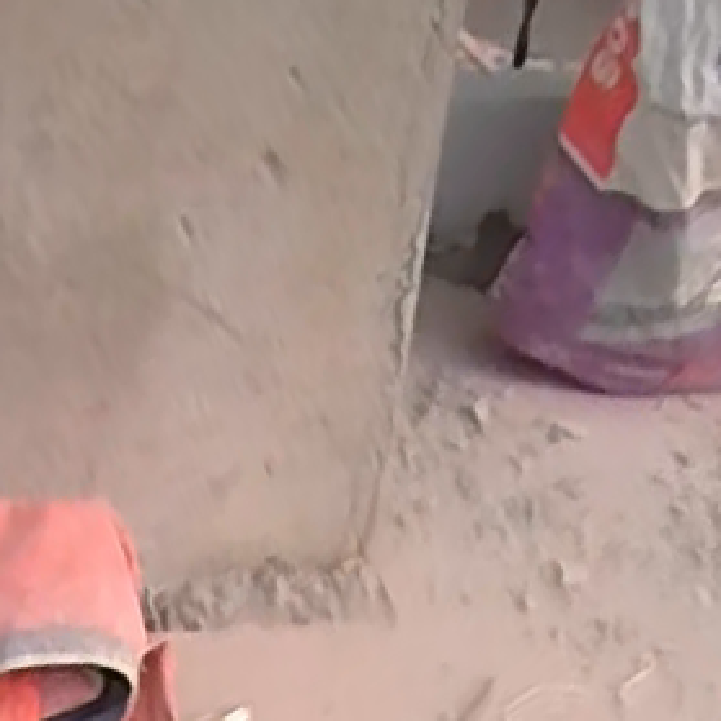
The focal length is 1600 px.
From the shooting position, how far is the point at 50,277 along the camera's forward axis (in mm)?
959

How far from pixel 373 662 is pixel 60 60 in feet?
1.43

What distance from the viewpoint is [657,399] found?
4.419 feet

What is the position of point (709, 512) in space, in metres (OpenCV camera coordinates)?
(0.260, 0.115, 1.216)

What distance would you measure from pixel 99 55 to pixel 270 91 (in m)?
0.10

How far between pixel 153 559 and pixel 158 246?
0.23 metres

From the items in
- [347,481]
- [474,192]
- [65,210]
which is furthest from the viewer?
[474,192]

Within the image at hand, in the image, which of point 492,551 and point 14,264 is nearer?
point 14,264

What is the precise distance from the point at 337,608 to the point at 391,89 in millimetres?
358

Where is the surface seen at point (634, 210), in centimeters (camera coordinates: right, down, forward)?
(20.8, -11.4, 124.5)

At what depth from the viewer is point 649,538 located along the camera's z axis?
1.18 metres

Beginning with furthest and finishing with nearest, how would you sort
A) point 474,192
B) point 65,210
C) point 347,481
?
point 474,192, point 347,481, point 65,210

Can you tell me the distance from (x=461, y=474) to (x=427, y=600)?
0.16m

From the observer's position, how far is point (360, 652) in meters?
1.05

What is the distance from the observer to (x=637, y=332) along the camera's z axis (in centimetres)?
130.3

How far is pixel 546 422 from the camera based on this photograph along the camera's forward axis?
132.3cm

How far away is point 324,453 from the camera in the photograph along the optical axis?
3.482ft

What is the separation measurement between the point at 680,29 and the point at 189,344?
0.42 meters

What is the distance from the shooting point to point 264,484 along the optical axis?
106.2 cm

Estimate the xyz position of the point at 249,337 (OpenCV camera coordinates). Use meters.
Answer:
(-0.070, -0.015, 1.006)

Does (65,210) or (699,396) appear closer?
(65,210)

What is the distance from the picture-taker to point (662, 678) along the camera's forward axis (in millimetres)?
1051

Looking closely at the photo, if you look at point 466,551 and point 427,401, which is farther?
point 427,401
